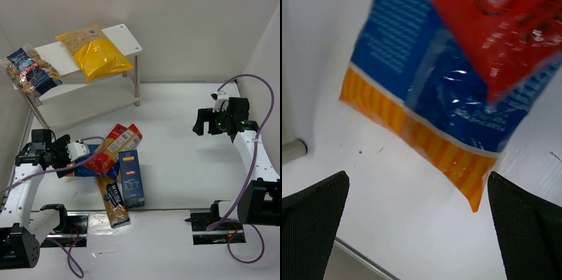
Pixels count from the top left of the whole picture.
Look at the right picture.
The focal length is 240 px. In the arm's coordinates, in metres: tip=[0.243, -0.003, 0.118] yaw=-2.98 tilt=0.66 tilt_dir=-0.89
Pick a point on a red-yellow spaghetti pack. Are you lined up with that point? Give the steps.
Red-yellow spaghetti pack: at (524, 36)
Where the gripper would land if lowered vertically: (438, 153)
Error right in the image: about 0.053 m
Error up in the image: about 0.081 m
Image right, in the arm's axes = (cos(yaw), sin(yaw)) = (cos(-2.98), sin(-2.98)) = (-0.987, -0.161)
Image up, in the arm's axes = (-sin(yaw), cos(yaw)) = (0.161, -0.987)
Move = error right * image right + error up * image up = 0.053 * (-0.987, -0.161) + 0.081 * (0.161, -0.987) = (-0.039, -0.088) m
Goal = tip + move = (0.243, -0.003) + (-0.039, -0.088) = (0.204, -0.091) m
Length of the move = sqrt((-0.039)^2 + (-0.088)^2) = 0.096 m
Lined up (within 0.02 m)? 0.096 >= 0.02, so no
